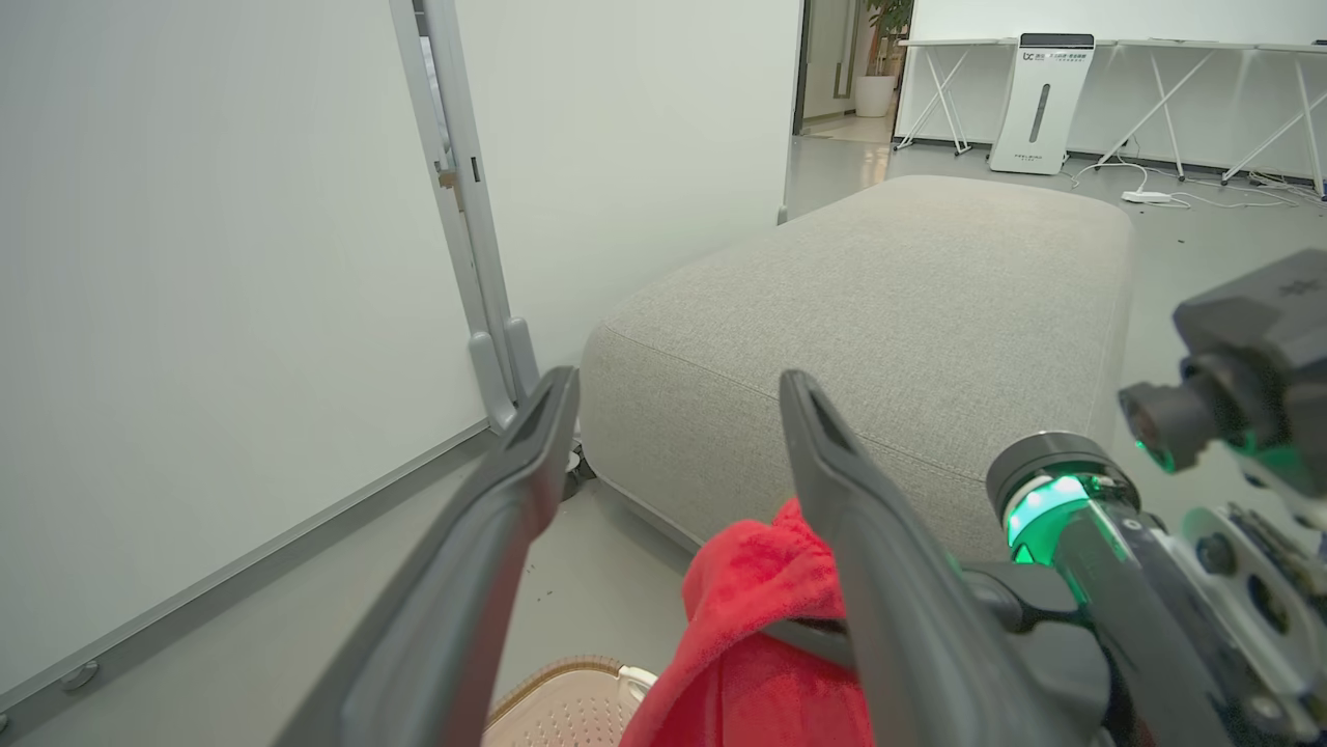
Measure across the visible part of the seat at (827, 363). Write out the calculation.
Physical size ≈ 57.5 cm
Opposite edges: (583, 354), (1121, 374)
Size in the image = √((1121 - 583)² + (374 - 354)²) = 538 px
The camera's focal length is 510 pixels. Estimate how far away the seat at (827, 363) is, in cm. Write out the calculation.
Distance from the camera = focal length · physical size / size in the image = 510 · 57.5 / 538 = 54.5 cm
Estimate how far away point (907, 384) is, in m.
0.451
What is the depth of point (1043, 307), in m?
0.563
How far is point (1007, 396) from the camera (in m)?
0.429
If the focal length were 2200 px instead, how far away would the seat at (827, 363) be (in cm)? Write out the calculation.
Distance from the camera = focal length · physical size / size in the image = 2200 · 57.5 / 538 = 235.1 cm
